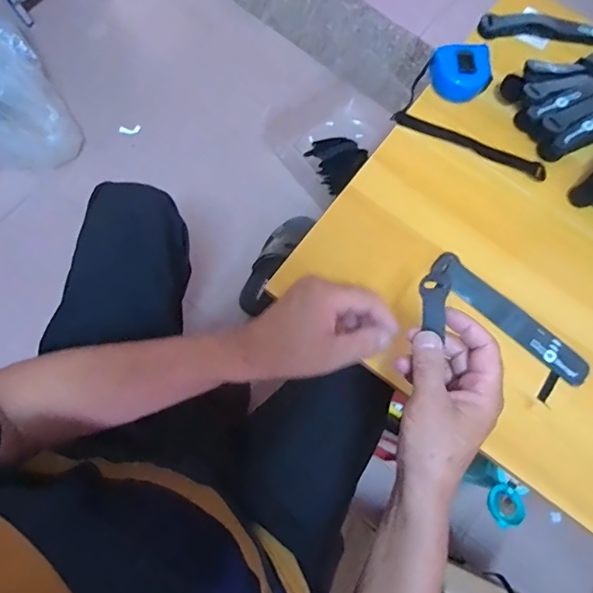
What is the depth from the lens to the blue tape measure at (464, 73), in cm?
59.6
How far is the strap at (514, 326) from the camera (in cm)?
52.3
